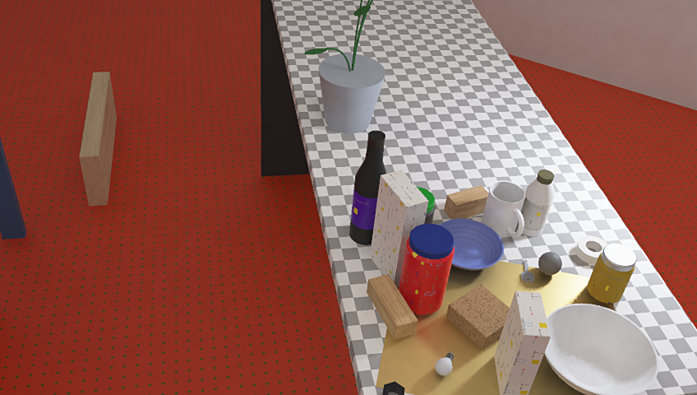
Prompt: depth of the bottle located at (537, 203)
I need it in m.
Response: 1.38

Prompt: how far past point (630, 383) is the mug located at (505, 211), depth-wise
I need it in m.
Response: 0.23

Prompt: So is the bowl located at (474, 244) further from the camera than 0.74 meters, would you say? Answer yes or no.
Response: Yes.

Prompt: What is the depth value of point (7, 279), in m?
Response: 2.42

Prompt: Would the box located at (479, 315) be more than 0.7 meters from the camera in this shot? Answer yes or no.
Response: Yes.

Prompt: Tell me the distance from the viewpoint to point (333, 260). I need it in m.
Response: 1.34

Prompt: Estimate how far from the lens point (407, 325) is. I need it in m.
Response: 1.19

